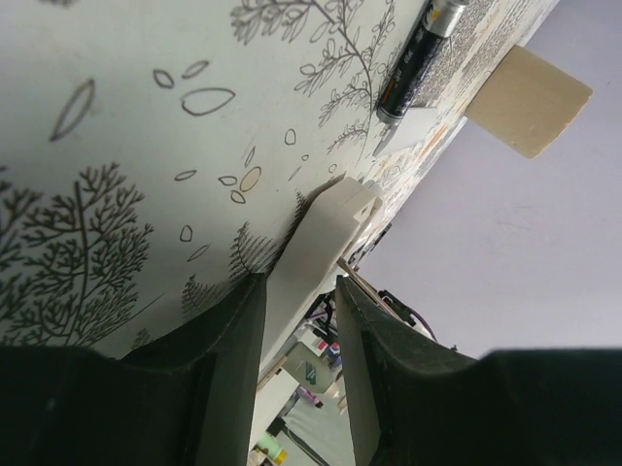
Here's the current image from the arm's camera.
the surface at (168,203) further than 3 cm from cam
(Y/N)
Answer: Y
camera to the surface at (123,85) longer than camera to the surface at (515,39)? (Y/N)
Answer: N
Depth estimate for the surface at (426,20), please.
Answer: 10.8 cm
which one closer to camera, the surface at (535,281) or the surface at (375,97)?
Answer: the surface at (375,97)
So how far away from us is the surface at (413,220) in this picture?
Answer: 86.0 cm
